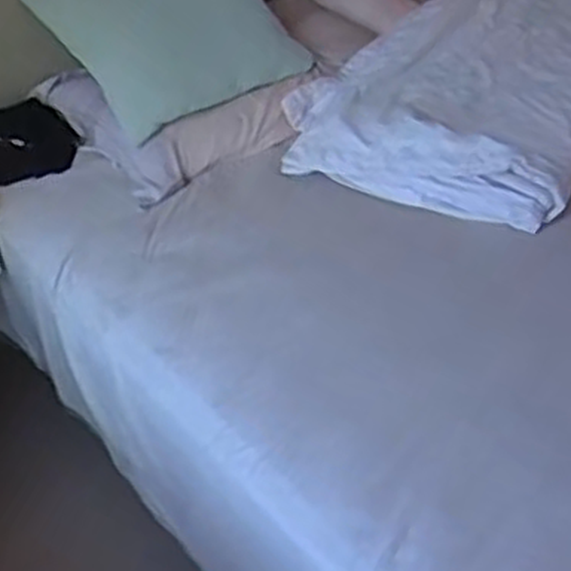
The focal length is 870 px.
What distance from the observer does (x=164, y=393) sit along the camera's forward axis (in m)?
1.271

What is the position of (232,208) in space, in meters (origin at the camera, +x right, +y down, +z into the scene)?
(-0.094, -0.137, 1.564)

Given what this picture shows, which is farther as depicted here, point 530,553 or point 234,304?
point 234,304

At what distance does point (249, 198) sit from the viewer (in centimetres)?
157.9

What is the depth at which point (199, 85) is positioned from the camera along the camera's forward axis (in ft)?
5.511

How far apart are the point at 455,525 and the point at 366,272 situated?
0.484 metres

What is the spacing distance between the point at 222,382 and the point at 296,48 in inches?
33.32

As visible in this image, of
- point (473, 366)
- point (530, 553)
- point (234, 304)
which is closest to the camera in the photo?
point (530, 553)

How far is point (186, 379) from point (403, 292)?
1.217ft

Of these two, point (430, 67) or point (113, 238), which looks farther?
point (430, 67)

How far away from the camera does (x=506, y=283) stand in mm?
1363

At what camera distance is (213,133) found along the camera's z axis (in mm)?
1643

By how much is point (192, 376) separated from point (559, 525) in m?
0.533

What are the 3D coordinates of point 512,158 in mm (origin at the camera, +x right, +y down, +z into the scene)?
(385, -216, 1470)

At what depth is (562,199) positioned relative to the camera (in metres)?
1.459

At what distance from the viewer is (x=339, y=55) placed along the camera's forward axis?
6.020 feet

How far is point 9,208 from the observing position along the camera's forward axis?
1.583m

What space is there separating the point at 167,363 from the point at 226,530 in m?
0.253

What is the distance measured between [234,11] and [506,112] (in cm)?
57.2

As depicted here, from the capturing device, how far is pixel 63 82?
1831 mm

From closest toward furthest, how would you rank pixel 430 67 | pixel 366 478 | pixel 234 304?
pixel 366 478, pixel 234 304, pixel 430 67

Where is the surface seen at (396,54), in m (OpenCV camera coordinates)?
(0.218, -0.454, 1.704)

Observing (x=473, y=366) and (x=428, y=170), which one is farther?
(x=428, y=170)
